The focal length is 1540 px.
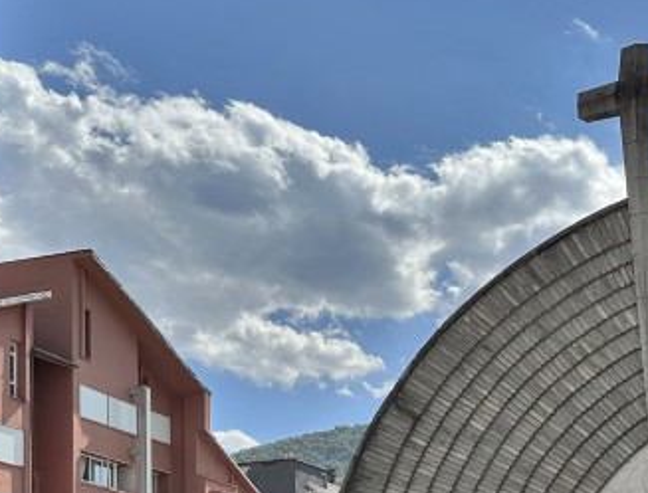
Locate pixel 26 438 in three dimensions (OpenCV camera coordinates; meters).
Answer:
(-9.36, 6.07, 48.71)

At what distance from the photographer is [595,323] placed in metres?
27.6

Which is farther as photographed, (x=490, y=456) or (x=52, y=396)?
(x=52, y=396)

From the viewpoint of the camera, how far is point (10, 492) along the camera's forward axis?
47.7 metres

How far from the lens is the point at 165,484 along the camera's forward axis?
58252mm

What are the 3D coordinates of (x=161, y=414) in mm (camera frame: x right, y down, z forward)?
(-6147, 6389, 58410)

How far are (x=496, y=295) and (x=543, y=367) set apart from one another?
1590 mm

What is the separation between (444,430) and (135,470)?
95.3 feet

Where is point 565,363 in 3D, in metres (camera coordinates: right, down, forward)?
(4.37, 2.11, 27.68)

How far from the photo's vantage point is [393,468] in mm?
28390

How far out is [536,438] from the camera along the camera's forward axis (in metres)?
27.6

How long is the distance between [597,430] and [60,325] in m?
28.8

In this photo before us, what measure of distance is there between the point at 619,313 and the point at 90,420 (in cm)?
2912

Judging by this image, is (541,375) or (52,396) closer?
(541,375)

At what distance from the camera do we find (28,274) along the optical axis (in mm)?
53645

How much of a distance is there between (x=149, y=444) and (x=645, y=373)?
31422mm

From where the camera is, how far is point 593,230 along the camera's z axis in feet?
90.7

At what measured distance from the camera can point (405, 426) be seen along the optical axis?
93.1 feet

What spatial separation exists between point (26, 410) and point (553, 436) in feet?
83.5

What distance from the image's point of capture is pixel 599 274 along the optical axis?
27.6 m
